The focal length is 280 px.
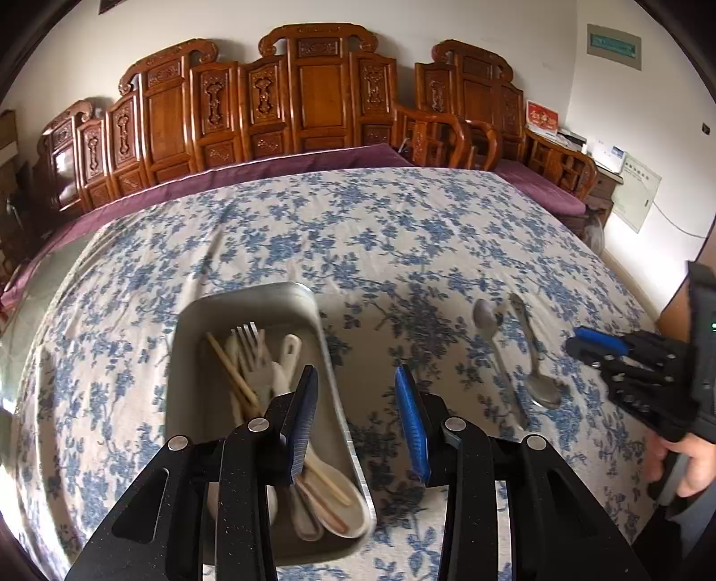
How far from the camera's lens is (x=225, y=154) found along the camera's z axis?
3.190 feet

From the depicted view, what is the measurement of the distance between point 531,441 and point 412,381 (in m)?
0.053

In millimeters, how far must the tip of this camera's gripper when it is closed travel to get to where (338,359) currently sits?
116

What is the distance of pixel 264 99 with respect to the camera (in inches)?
34.78

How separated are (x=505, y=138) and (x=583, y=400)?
5.048ft

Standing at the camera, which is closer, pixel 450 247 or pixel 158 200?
pixel 450 247

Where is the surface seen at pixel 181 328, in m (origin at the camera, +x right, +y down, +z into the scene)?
(-0.148, 0.021, 0.197)

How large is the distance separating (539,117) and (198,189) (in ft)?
6.115

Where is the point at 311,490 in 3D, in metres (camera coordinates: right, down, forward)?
(-0.031, 0.125, 0.152)

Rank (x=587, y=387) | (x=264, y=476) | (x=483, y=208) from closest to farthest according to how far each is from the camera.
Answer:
(x=264, y=476)
(x=587, y=387)
(x=483, y=208)

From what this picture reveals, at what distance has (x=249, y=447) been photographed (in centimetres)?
6.6

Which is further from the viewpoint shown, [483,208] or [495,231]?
[483,208]

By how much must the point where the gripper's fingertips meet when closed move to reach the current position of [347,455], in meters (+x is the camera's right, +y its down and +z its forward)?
(-0.007, 0.078, 0.054)

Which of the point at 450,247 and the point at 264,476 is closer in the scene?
the point at 264,476

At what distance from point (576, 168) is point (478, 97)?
62.7 centimetres

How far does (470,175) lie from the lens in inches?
24.17

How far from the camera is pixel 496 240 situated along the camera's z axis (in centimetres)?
39.5

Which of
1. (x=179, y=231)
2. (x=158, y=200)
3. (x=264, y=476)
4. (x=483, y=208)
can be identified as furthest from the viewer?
(x=158, y=200)

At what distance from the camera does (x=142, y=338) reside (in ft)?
0.799

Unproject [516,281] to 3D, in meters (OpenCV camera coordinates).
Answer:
(0.216, -0.031, 0.329)

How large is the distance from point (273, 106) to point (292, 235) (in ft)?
3.134

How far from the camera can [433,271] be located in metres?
0.334

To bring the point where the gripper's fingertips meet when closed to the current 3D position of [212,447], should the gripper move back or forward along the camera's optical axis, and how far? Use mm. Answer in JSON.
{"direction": "back", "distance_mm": 60}

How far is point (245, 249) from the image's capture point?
35.7 cm

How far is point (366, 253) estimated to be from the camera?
354 mm

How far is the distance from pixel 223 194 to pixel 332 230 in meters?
0.288

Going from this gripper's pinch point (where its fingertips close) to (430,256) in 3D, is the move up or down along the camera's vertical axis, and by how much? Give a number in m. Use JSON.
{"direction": "up", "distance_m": 0.099}
